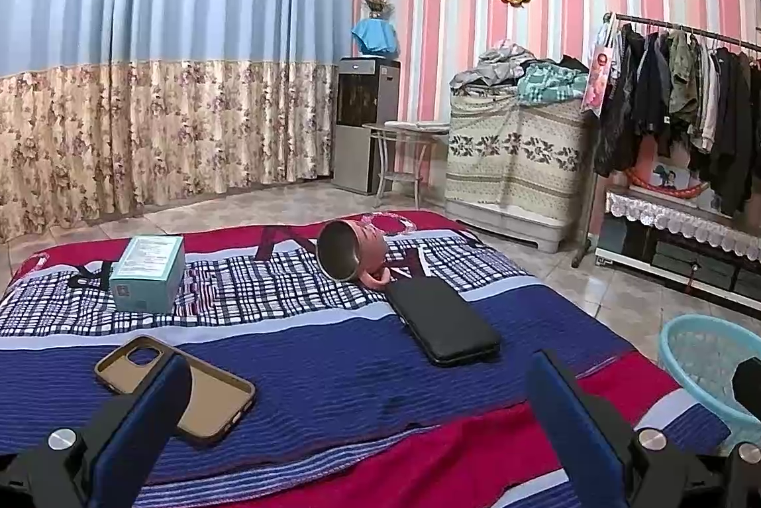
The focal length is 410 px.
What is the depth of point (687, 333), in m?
0.448
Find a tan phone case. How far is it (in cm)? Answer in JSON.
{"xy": [221, 396], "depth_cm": 31.2}
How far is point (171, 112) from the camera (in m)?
2.294
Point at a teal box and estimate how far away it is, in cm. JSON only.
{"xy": [148, 274], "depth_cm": 41.2}
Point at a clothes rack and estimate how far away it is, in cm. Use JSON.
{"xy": [633, 19], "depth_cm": 157.4}
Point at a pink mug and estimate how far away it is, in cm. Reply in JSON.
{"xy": [350, 250], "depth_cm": 51.3}
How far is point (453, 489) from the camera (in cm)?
23.6
